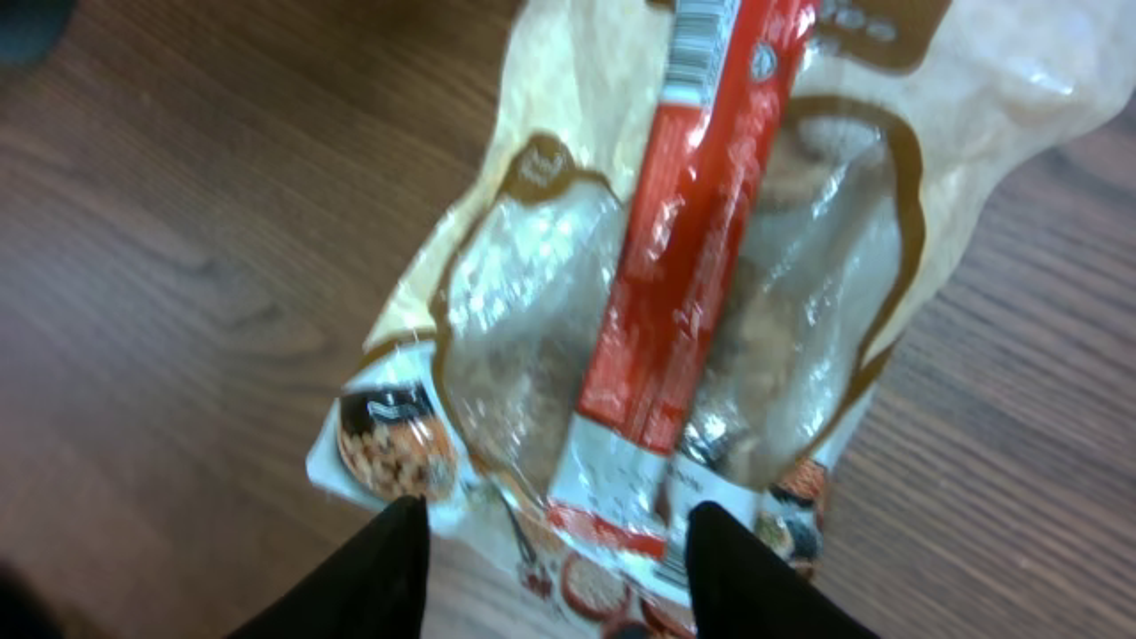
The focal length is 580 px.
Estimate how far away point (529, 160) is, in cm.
17.4
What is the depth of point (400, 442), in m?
0.176
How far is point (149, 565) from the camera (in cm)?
25.4
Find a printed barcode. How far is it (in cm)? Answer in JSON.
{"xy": [703, 55], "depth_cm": 13.5}
